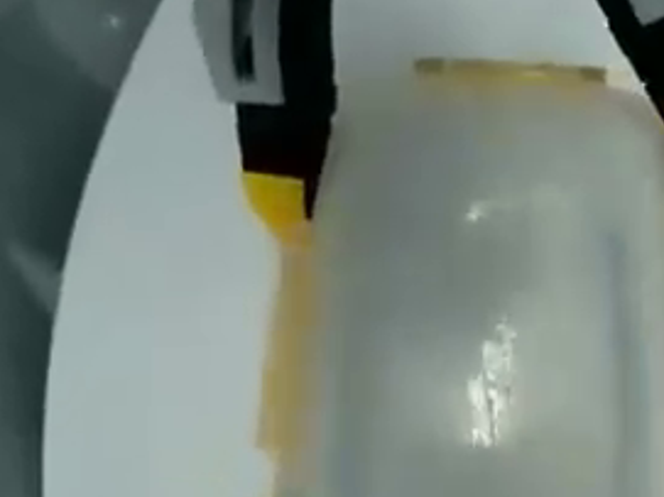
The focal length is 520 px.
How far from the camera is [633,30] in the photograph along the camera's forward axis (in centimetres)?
9.6

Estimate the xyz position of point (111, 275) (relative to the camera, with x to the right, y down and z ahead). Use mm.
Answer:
(-116, 12, 254)

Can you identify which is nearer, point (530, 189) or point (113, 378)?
point (530, 189)

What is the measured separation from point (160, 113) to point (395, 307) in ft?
0.668

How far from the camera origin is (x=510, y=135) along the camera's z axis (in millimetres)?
170

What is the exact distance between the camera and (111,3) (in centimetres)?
41.9

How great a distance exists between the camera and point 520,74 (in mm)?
175

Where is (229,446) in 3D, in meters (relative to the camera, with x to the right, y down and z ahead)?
(-0.047, 0.080, 0.204)

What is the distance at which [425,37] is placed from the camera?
267 mm

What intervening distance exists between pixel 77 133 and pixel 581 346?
1.677 feet

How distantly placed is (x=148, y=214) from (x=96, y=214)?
0.126ft

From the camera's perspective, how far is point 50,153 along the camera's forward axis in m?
0.470

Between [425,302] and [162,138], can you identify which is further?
[162,138]

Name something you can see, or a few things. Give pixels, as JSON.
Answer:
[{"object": "container", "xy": [493, 400]}]

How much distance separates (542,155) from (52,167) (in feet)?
1.587

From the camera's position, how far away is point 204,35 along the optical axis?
13.2cm

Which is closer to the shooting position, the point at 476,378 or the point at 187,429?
the point at 476,378

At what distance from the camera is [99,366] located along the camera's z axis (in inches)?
9.28
